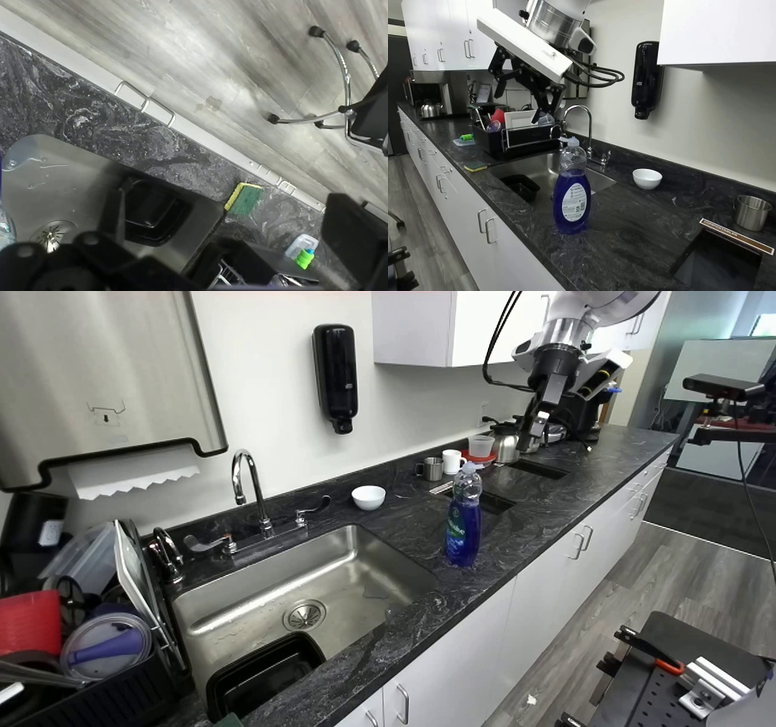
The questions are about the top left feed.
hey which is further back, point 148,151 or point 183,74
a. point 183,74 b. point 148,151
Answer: a.
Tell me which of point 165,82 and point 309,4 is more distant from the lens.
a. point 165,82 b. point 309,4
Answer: b.
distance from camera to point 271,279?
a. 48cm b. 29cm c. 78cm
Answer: c.
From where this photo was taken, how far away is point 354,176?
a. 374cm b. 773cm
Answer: a.
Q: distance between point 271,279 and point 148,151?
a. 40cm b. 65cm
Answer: a.
